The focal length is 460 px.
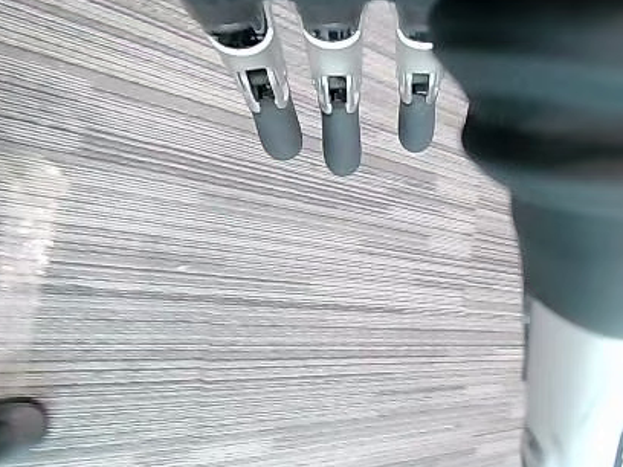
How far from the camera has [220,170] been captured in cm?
57.0

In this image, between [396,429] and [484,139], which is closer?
[484,139]

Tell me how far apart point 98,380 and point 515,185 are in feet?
1.82

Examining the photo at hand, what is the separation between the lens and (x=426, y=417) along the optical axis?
2.528 feet

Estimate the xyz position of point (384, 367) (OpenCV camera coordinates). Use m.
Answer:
(0.116, 0.209, 0.718)

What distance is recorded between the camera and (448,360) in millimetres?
785

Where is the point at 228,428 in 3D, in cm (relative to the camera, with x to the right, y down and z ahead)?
(-10.1, 24.4, 60.6)

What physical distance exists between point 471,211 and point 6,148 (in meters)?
0.64

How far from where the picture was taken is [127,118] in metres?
0.52

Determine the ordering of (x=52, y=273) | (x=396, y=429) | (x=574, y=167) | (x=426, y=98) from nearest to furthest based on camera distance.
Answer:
(x=574, y=167)
(x=426, y=98)
(x=52, y=273)
(x=396, y=429)

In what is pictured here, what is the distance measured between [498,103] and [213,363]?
576 mm

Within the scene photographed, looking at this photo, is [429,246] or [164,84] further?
[429,246]

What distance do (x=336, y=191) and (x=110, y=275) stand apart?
29.6 cm

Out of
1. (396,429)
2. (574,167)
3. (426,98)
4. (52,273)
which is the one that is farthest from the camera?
(396,429)

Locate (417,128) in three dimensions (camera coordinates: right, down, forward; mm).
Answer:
(38, -38, 162)

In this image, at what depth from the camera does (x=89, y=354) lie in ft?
1.72

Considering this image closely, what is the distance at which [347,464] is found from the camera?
701 mm

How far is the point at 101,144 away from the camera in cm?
51.1

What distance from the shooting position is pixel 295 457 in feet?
2.15

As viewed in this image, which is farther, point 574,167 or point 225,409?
point 225,409

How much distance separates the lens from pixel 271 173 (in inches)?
23.70

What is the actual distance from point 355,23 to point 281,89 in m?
0.04

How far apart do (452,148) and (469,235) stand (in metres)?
0.16
